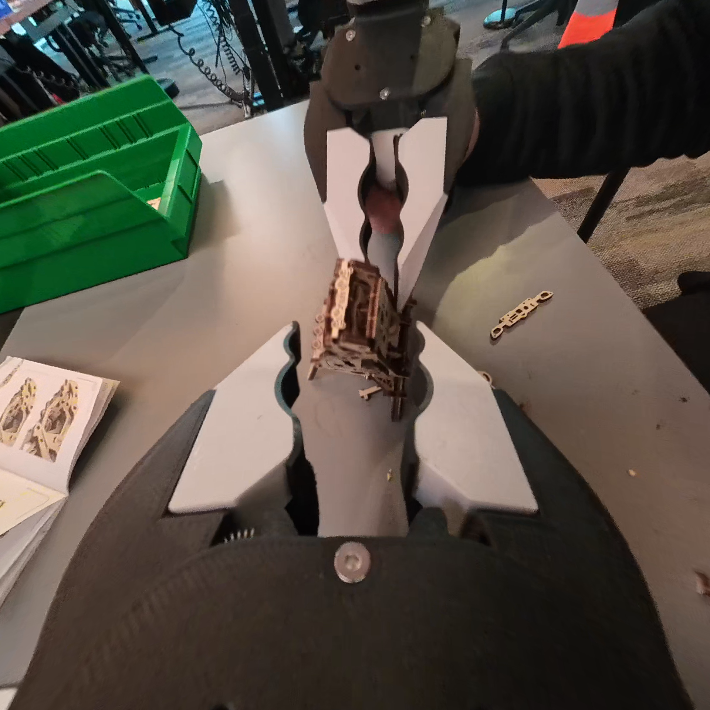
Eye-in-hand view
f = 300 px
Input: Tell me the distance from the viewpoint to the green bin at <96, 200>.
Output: 10.0 inches
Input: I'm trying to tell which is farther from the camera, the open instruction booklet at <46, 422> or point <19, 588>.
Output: the open instruction booklet at <46, 422>
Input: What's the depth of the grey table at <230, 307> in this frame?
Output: 11.0 inches
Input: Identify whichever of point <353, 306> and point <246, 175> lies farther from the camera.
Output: point <246, 175>
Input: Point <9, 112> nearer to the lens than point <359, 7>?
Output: nope
